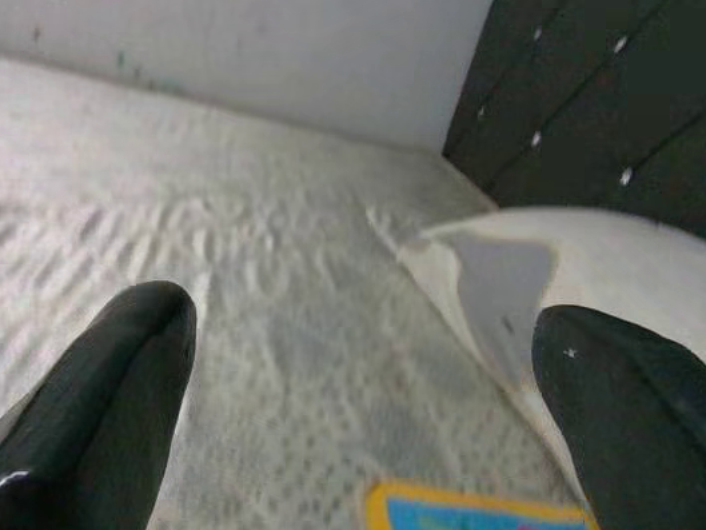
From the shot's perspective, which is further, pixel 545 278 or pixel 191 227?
pixel 191 227

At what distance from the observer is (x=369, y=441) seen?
1.379 feet

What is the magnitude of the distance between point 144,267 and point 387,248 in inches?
14.30

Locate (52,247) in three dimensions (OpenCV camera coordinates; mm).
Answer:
(-306, -18, 546)

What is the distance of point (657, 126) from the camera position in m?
0.783

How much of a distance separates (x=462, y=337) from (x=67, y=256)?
1.380 feet

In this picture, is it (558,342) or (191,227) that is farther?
(191,227)

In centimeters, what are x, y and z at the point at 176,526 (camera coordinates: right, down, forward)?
(-10.2, 15.2, 30.7)

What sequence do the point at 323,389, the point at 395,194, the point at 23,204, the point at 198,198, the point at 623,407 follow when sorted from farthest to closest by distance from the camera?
the point at 395,194
the point at 198,198
the point at 23,204
the point at 323,389
the point at 623,407

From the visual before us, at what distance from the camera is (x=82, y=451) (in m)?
0.059

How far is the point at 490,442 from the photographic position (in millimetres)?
469

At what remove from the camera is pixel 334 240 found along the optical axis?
30.45 inches

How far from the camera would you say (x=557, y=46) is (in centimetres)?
104.4

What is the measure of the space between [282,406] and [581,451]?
0.359m

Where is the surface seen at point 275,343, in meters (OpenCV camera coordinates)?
(-0.072, 0.073, 0.503)

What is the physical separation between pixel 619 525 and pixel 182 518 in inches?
11.63

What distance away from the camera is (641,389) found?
7.3 cm

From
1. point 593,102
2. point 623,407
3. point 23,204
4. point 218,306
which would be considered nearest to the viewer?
point 623,407

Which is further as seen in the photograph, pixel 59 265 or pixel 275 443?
pixel 59 265

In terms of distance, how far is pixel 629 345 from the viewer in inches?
3.16

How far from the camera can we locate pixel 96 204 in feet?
2.169

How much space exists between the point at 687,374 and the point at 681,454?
0.012 meters
